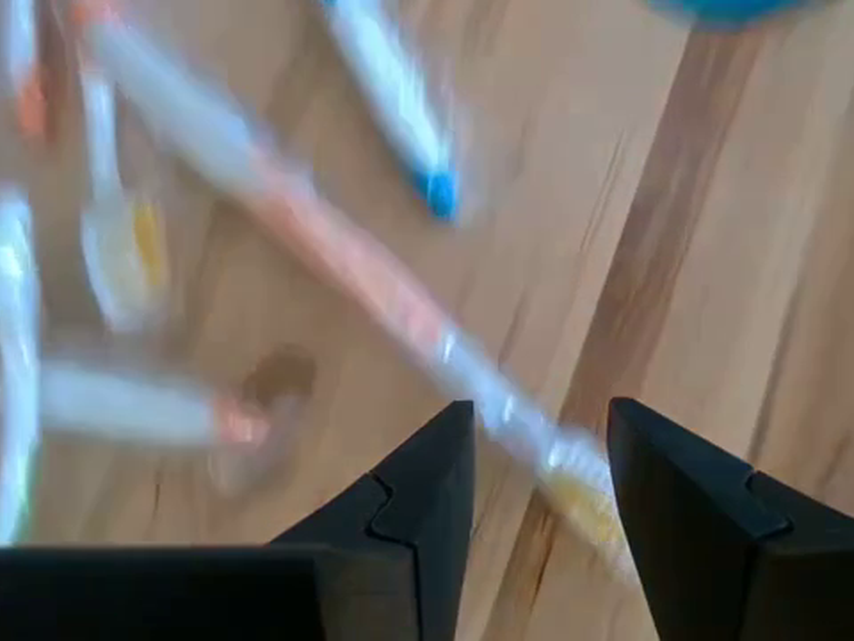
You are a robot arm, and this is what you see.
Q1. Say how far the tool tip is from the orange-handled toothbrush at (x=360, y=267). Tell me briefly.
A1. Measured at the fingertips, my distance to the orange-handled toothbrush at (x=360, y=267) is 6.2 cm.

